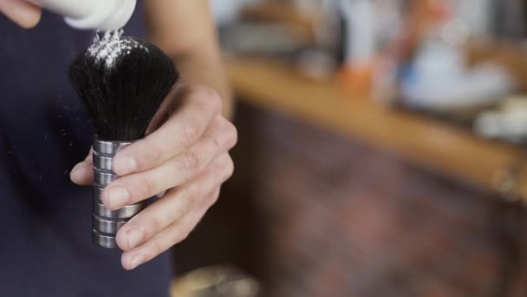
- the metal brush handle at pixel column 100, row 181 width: 3.6 cm
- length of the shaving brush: 14.6 cm
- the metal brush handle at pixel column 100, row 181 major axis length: 7.3 cm
